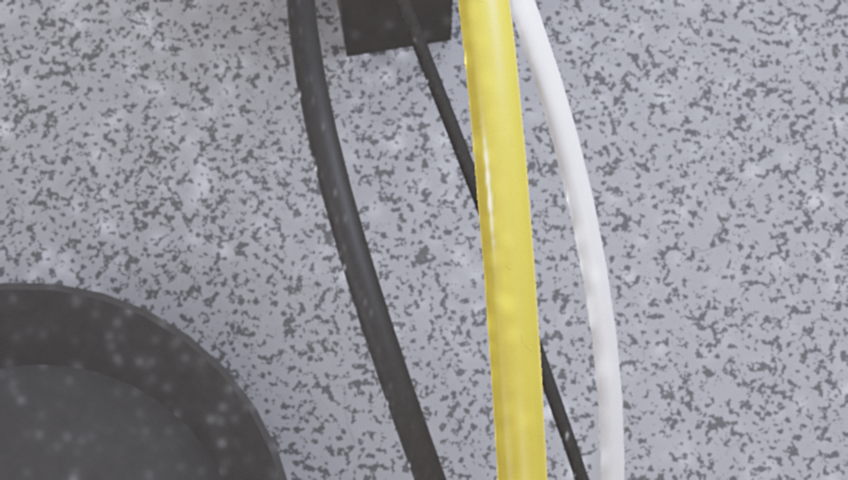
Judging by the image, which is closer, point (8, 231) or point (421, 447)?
point (421, 447)

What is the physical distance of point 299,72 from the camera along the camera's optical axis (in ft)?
1.65

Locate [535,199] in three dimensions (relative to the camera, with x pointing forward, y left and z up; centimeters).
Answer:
(77.0, -5.1, 1.9)

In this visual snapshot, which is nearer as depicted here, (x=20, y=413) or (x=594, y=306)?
(x=594, y=306)

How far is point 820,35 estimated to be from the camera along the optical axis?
2.603 feet

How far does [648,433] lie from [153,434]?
0.22 m

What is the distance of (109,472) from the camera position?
730mm

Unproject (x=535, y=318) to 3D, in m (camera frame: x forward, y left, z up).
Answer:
(0.447, -0.030, -0.021)

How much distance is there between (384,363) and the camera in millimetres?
478

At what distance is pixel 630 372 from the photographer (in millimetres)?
747

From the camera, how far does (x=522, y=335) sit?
0.44 m

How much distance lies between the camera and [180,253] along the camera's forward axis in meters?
0.76

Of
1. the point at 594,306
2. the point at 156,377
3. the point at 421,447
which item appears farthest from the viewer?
the point at 156,377

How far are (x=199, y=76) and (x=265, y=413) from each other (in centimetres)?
16.5

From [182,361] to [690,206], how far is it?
0.796 feet

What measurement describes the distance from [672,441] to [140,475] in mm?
235

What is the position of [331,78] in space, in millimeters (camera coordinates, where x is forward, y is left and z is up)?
(787, 44, 76)

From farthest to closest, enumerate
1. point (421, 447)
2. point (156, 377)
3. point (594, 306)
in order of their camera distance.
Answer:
point (156, 377) > point (594, 306) > point (421, 447)

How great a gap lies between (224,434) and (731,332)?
0.23 metres

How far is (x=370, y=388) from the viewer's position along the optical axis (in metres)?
0.74

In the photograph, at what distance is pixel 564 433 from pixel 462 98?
29.8 cm

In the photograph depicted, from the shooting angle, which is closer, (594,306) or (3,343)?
(594,306)

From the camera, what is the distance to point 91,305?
2.341 feet
